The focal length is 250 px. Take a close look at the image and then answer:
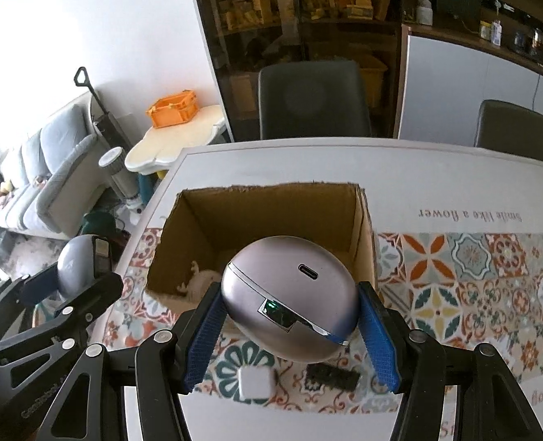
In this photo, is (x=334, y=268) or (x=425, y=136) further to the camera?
(x=425, y=136)

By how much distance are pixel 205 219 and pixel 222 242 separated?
0.061 metres

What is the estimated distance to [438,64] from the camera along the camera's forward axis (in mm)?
689

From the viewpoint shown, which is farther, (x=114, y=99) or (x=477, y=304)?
(x=114, y=99)

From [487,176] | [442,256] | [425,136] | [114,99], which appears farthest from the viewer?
[114,99]

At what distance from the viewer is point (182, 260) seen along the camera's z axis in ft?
1.052

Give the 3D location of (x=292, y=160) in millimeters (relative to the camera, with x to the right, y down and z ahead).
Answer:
(48, -140, 579)

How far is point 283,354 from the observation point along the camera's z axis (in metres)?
0.099

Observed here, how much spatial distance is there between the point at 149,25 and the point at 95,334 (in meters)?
1.674

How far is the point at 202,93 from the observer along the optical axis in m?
1.469

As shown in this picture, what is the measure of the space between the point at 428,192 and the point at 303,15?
2.956 ft

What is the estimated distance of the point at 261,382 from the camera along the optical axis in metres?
0.268

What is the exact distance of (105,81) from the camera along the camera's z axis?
1413mm

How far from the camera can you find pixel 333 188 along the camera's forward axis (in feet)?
0.937

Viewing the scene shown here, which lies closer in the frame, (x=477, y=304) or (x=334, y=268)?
(x=334, y=268)

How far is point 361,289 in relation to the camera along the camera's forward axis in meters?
0.106

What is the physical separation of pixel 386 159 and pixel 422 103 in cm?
59.4

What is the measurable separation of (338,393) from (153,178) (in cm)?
152.6

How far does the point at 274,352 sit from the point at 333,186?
0.220m

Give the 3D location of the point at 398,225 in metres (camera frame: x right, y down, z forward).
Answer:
(0.226, 0.009, 0.411)

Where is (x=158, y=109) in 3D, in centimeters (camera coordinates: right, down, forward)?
(-70.3, -67.5, 134.3)

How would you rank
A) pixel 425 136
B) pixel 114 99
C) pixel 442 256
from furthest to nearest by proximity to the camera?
pixel 114 99 > pixel 425 136 > pixel 442 256

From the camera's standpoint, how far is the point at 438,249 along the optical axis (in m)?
0.363
